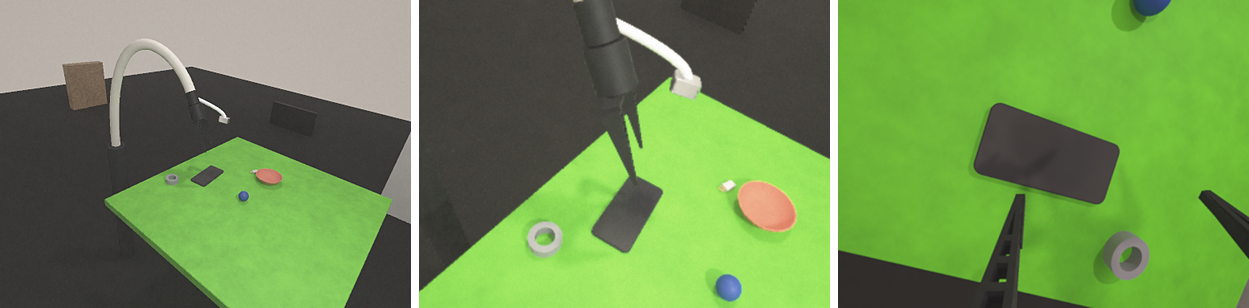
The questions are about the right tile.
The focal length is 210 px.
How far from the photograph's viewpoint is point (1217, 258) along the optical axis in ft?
1.067

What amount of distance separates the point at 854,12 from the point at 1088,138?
0.787ft

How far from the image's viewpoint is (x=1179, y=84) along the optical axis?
0.897ft

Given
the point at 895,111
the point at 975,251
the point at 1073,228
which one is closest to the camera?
the point at 895,111

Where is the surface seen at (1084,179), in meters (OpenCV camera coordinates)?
(0.047, 0.028, 0.243)

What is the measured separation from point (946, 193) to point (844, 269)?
40.45 inches

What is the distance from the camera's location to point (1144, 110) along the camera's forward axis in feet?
0.865

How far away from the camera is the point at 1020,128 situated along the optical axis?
21.8cm

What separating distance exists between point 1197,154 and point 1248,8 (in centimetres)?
20.8

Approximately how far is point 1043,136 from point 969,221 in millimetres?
116

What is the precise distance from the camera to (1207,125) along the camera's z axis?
0.293 metres

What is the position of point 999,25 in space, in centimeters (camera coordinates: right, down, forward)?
(-4.4, -12.6, 21.0)

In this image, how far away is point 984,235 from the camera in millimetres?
228

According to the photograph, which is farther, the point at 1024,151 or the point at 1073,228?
the point at 1073,228

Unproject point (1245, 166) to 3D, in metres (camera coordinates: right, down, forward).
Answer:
(0.303, 0.018, 0.320)

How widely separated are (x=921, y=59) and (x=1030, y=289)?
0.268 metres

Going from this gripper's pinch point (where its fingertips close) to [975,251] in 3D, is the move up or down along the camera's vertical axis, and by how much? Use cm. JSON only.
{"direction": "down", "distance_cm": 8.1}

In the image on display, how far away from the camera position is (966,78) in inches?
8.16

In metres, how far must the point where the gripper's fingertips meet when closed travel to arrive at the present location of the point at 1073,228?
0.153

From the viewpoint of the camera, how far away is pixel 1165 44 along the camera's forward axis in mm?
262

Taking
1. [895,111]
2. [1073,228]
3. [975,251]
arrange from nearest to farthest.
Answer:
[895,111]
[975,251]
[1073,228]

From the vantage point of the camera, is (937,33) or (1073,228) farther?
(1073,228)

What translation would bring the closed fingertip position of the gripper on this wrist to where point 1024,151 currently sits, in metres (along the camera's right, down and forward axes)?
(-0.057, -0.026, 0.105)

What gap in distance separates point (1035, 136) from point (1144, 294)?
0.267m

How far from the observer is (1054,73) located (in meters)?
0.230

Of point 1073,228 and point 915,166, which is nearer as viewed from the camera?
point 915,166
